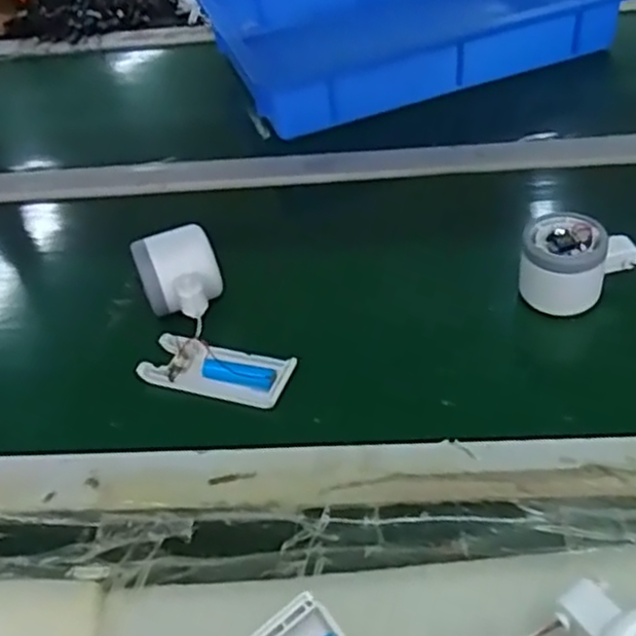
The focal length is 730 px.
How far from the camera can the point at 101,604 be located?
392 millimetres

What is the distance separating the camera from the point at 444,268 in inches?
23.16

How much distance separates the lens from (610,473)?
0.409 meters

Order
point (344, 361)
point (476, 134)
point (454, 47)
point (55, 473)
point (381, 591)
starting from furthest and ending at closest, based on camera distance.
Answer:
point (476, 134), point (454, 47), point (344, 361), point (55, 473), point (381, 591)

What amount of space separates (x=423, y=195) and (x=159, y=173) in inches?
10.44

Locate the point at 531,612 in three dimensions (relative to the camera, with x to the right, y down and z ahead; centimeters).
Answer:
(10.5, 14.5, 35.4)

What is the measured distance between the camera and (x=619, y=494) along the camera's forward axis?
1.294 ft

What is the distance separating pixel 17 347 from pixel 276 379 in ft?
2.488

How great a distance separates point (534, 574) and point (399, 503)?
3.28 inches

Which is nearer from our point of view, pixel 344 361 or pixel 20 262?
pixel 344 361

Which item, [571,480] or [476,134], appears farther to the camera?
[476,134]

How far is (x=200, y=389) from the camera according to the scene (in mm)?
498

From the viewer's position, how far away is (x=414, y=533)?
400mm

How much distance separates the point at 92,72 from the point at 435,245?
25.55 inches

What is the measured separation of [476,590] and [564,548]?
0.053 m

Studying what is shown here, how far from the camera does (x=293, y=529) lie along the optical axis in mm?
413

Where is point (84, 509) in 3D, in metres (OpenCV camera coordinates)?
(-0.137, 0.113, 0.445)

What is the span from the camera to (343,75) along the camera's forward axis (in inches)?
28.55

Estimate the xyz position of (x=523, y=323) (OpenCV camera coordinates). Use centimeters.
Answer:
(15.1, 0.4, 52.3)

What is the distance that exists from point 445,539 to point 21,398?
0.894 metres

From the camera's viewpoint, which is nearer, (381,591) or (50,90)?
(381,591)

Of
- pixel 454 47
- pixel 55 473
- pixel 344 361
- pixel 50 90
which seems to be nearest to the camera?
pixel 55 473

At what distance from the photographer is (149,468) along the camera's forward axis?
0.459m
